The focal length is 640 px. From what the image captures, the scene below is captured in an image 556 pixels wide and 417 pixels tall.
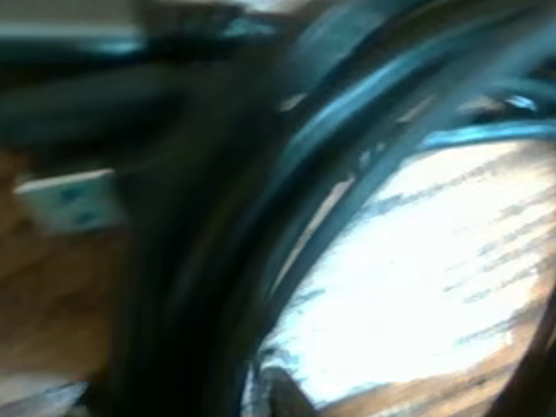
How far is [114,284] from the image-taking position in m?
0.10

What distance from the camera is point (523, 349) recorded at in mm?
124

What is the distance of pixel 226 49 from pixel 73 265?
40 millimetres

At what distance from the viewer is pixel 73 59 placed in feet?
0.26

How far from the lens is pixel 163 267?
85 mm

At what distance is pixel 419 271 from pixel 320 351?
2.2 cm

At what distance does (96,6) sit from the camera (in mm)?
79

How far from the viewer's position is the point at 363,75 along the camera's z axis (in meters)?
0.08

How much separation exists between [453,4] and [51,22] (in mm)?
54

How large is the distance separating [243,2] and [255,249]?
3.5 cm

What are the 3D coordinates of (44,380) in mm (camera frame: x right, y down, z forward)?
(-37, 27, 99)

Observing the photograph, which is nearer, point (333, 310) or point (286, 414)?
point (286, 414)

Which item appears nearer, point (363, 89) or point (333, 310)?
point (363, 89)

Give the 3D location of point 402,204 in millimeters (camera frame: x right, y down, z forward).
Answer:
(20, -1, 106)

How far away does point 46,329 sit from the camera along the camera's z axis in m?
0.10

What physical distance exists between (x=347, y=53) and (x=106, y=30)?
3.1 centimetres

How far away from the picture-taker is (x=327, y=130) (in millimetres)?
82

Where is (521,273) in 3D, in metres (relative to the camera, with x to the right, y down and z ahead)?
(0.042, 0.011, 0.118)

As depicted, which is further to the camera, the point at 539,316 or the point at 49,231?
the point at 539,316

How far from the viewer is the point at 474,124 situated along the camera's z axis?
0.308ft

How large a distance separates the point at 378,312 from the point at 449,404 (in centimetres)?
2.6
